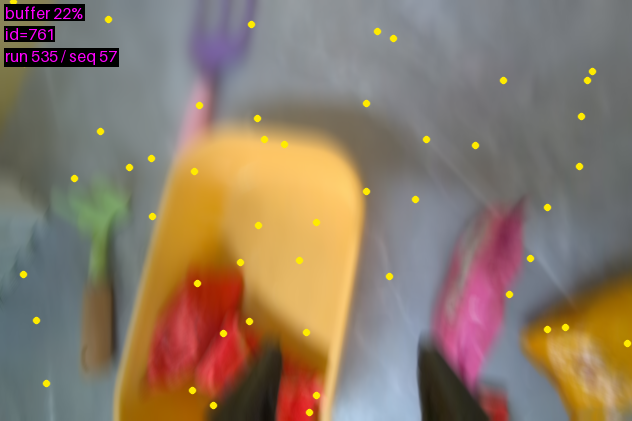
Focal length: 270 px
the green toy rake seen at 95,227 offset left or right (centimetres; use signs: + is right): -28.3
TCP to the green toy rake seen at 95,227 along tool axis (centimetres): 19.4
